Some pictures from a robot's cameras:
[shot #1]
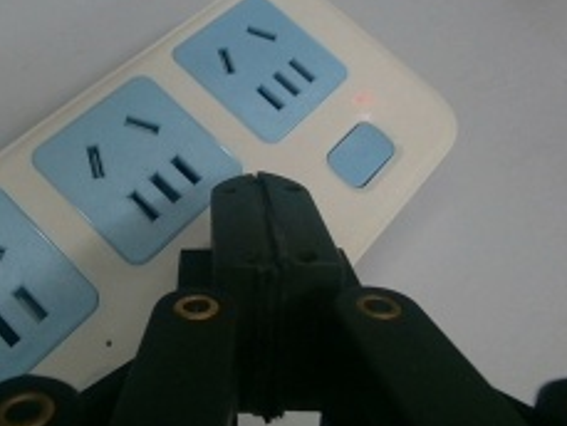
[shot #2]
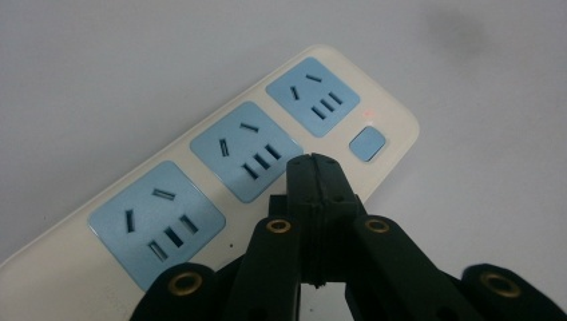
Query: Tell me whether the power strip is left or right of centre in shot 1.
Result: left
